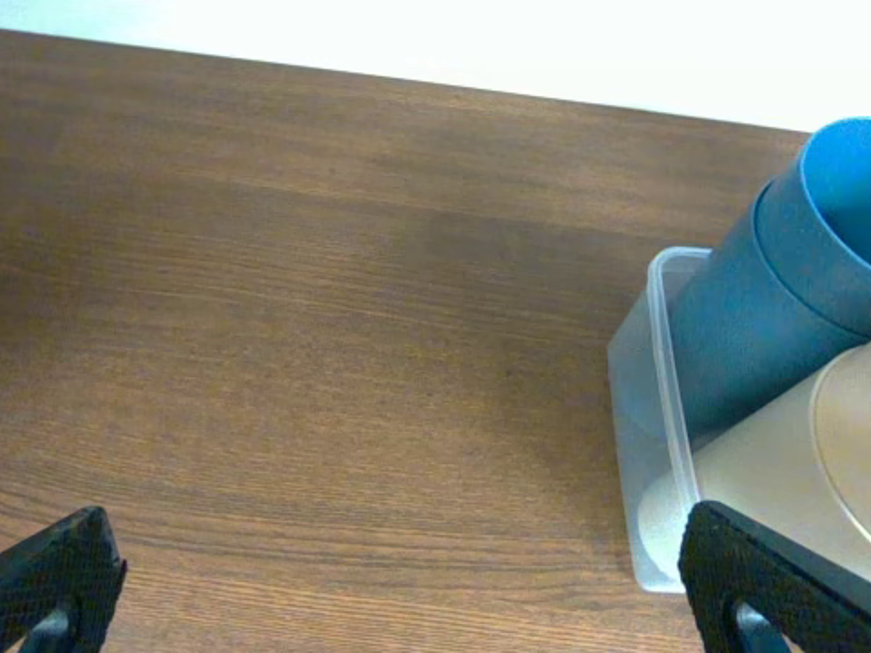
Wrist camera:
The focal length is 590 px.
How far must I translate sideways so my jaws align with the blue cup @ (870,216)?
right 210 mm
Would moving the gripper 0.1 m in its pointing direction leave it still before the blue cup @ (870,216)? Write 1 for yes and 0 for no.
1
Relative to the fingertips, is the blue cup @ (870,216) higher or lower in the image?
higher
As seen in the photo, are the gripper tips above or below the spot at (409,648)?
above
